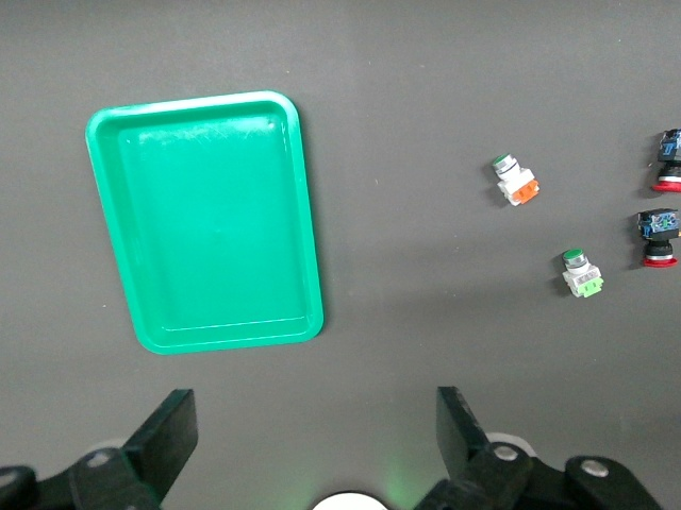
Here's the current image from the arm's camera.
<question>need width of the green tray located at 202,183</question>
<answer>That'd be about 26.5 cm.</answer>
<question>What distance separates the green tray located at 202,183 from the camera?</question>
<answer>Approximately 54.8 cm.</answer>
